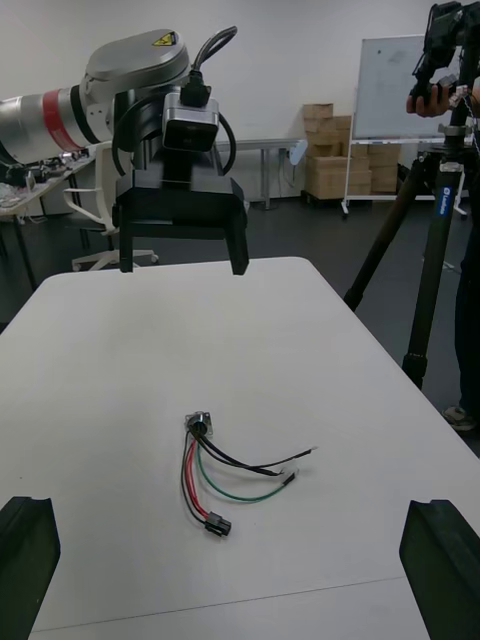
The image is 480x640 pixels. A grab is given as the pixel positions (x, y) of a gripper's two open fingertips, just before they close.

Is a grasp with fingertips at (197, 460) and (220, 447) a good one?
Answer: Yes

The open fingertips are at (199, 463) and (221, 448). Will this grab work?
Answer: Yes

